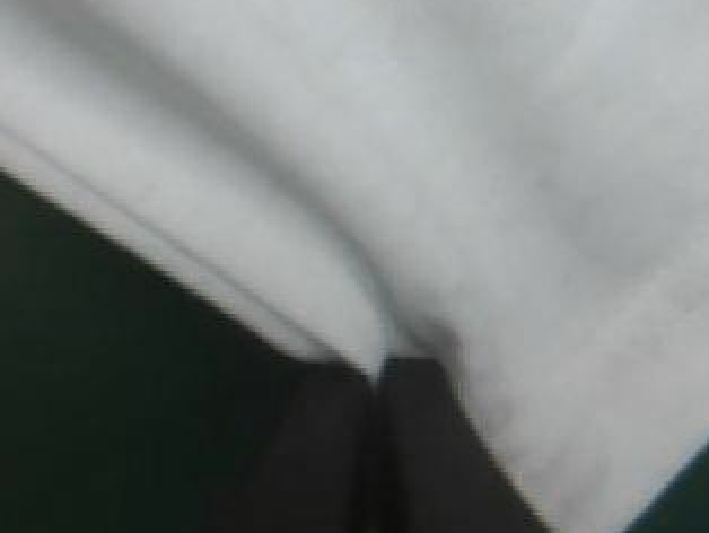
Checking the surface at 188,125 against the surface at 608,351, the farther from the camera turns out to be the surface at 608,351.
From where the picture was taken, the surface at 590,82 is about 12.2 cm away.
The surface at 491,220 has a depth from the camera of 12.6 cm.
